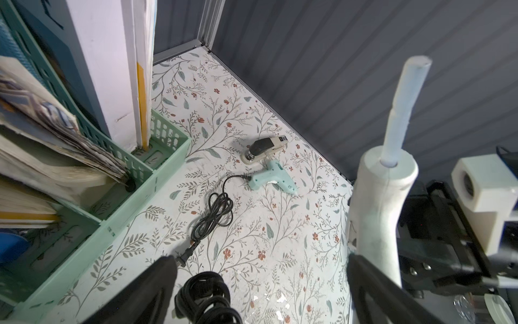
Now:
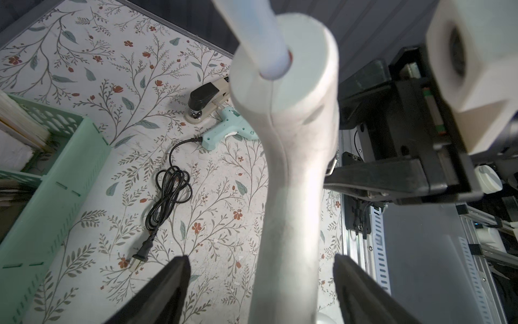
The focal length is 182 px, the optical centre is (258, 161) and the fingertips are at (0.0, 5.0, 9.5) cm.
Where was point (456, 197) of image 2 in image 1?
[481, 279]
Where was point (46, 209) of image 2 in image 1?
[141, 194]
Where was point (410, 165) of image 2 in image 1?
[446, 247]
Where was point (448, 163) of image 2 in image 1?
[471, 256]
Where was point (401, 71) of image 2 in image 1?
[432, 192]
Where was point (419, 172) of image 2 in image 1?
[453, 254]
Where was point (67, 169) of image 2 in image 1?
[165, 169]
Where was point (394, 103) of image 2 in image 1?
[430, 209]
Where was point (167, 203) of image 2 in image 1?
[212, 222]
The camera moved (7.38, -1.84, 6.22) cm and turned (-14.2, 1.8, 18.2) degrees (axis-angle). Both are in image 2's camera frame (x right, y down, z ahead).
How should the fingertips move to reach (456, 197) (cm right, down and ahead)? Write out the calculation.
In image 1: (481, 279)
Lens distortion: small, but non-square pixels can throw off triangulation
Depth by eye ≈ 11.0 cm
Right of the camera ≈ 12.0 cm
Down from the camera ≈ 2.0 cm
From the fingertips = (right, down, depth) - fingertips = (12.0, 2.0, 11.0) - (0.0, 5.0, 9.5) = (12.0, -3.0, 1.5) cm
Between the fingers? no
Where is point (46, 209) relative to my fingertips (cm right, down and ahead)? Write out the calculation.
In image 1: (141, 194)
Lens distortion: small
Without the rotation = (141, 194) rotated by (14.2, -1.8, -18.2) degrees = (146, 185)
Disparity in x = 146 - 46 = 100 px
Pixels from centre = 146 - 258 = -112 px
Depth = (focal length · move right - pixels from centre · move ahead) / disparity = (182 · 7.38 - (-112) · 6.22) / 100 = (1343.16 - (-696.64)) / 100 = 2039.8 / 100 = 20.4 cm
Right of the camera ≈ -23.9 cm
Down from the camera ≈ 5.0 cm
From the fingertips = (right, down, depth) - fingertips = (-23.9, 5.0, 20.4) - (0.0, 5.0, 9.5) = (-23.9, 0.0, 10.9) cm
Between the fingers? no
